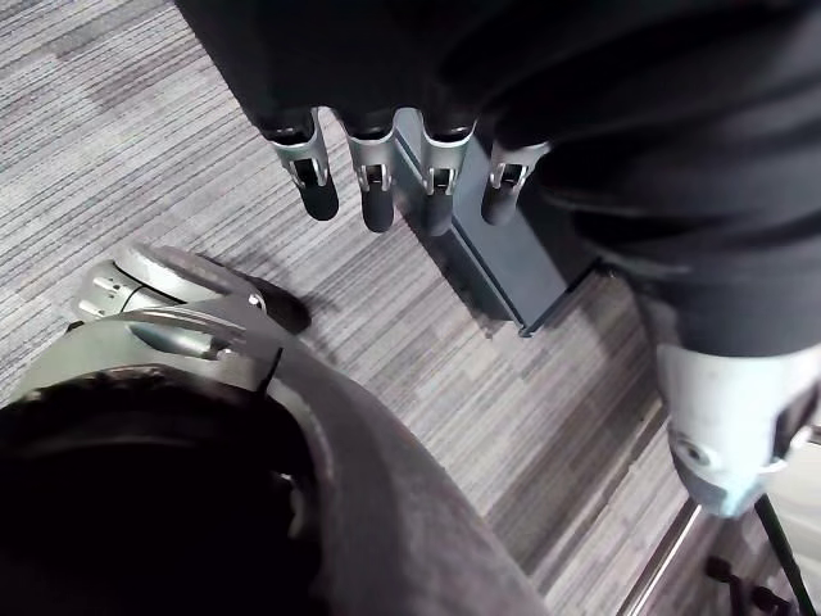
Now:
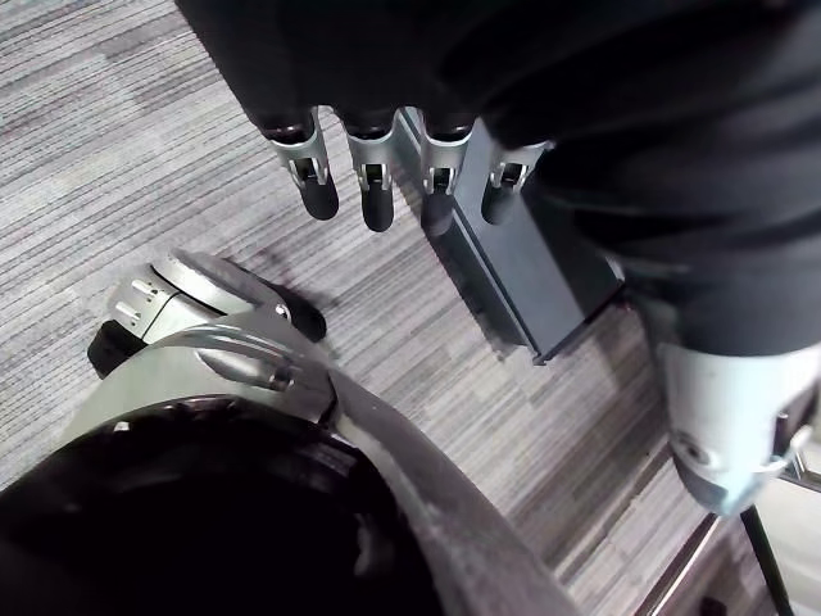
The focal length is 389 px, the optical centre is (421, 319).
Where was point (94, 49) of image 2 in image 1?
[43, 49]
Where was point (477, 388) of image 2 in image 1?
[467, 367]
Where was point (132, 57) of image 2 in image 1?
[84, 54]
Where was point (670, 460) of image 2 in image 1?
[665, 428]
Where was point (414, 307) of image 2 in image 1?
[397, 290]
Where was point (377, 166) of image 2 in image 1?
on the gripper
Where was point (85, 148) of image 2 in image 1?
[43, 151]
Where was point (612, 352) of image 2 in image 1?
[599, 321]
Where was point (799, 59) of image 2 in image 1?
on the gripper
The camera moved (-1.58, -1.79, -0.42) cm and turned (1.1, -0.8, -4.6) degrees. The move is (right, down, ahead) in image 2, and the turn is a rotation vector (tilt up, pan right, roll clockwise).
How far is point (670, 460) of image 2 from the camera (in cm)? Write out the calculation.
Match in image 1: (665, 428)
Lens distortion: small
Without the rotation = (665, 428) rotated by (-1.1, 0.8, 4.6) degrees = (664, 457)
Disparity in x = 664 - 670 = -6 px, too small to triangulate
Depth by eye: about 89.2 cm
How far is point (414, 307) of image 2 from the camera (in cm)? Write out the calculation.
Match in image 1: (397, 290)
Lens distortion: small
Without the rotation = (397, 290) rotated by (-1.1, 0.8, 4.6) degrees = (405, 296)
Disparity in y = 296 - 307 = -11 px
Pixels from centre = 296 - 319 = -23 px
Depth = (focal length * move down - pixels from centre * move ahead) / disparity = (389 * (-1.79) - (-23) * (-0.42)) / (-11) = (-696.31 - 9.66) / (-11) = -705.97 / (-11) = 64.2 cm
